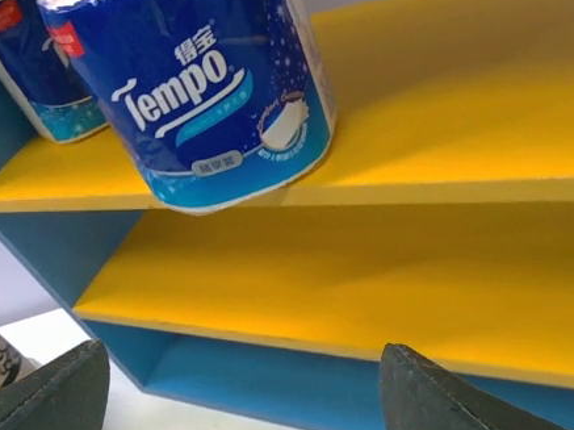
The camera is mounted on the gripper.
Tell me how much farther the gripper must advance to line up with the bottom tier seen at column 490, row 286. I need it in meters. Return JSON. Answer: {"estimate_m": 0.146}
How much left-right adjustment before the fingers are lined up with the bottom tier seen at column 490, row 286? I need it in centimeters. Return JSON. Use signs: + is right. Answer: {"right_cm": 15.1}
